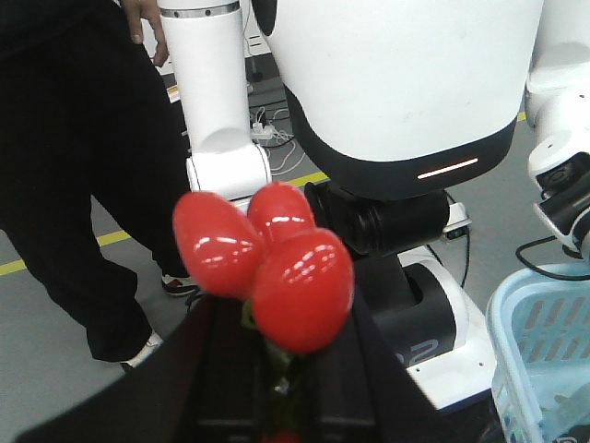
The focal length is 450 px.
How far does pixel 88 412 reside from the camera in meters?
0.068

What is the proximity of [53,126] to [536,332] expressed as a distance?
0.763 meters

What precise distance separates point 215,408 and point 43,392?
1.487 metres

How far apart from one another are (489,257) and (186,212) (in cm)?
157.0

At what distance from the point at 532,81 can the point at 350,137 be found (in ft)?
0.986

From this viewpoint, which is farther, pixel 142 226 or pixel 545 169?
pixel 142 226

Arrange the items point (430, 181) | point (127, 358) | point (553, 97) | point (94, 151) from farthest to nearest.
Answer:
point (127, 358)
point (94, 151)
point (553, 97)
point (430, 181)

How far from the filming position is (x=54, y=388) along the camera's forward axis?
1314mm

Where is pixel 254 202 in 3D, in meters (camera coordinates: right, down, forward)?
(-0.007, 0.000, 0.107)

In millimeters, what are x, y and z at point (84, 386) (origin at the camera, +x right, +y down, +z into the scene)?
(-563, 520, 1307)

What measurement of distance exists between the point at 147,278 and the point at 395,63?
1391mm

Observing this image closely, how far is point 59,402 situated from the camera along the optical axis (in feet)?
4.192

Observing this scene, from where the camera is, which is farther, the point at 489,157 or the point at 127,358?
the point at 127,358

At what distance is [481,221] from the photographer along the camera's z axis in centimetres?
162.1

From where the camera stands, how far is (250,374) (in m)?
0.083

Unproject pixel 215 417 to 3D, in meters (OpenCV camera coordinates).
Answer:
(-0.011, 0.036, 0.076)

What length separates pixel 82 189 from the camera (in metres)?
0.946

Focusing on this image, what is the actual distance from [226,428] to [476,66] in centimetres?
45.9

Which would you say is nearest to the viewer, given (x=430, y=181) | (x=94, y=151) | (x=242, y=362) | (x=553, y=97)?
(x=242, y=362)

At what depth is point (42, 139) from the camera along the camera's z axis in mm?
759

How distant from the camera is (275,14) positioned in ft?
1.480

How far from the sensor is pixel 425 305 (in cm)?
85.3

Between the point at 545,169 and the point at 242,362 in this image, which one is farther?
the point at 545,169
